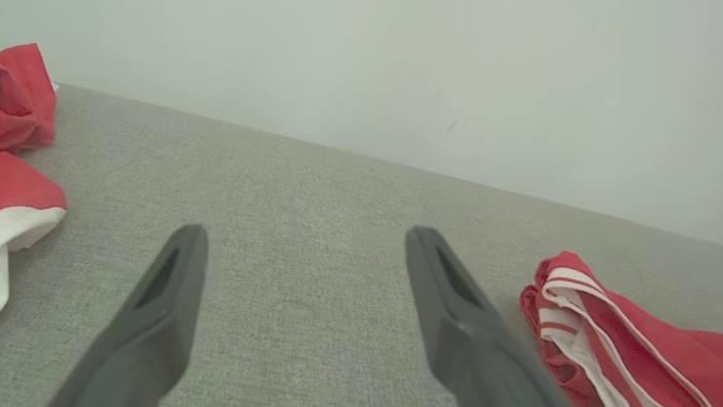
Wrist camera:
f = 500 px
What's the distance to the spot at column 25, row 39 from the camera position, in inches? Approximately 21.5 inches.
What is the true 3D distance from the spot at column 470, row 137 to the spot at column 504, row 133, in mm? Approximately 44 millimetres.
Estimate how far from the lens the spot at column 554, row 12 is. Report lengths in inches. Approximately 24.4 inches.
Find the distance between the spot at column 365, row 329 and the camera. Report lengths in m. Approximately 0.254 metres.
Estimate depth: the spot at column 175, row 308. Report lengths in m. Approximately 0.078 metres.
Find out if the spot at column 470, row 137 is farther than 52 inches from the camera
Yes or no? No.
